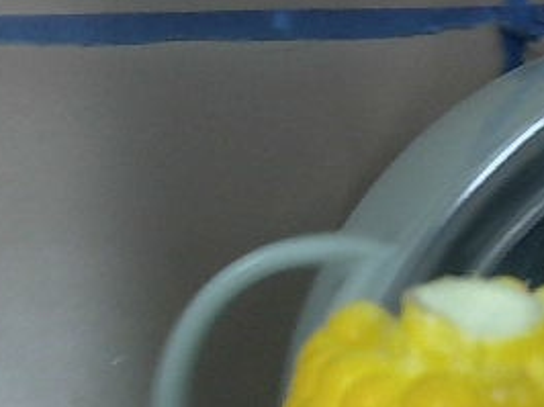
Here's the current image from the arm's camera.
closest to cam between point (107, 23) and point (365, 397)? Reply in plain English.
Point (365, 397) is closer.
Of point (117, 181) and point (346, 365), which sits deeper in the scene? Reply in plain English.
The farther one is point (117, 181).
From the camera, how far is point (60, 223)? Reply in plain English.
Looks like 0.312 metres.
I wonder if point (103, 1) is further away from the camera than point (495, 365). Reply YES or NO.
YES
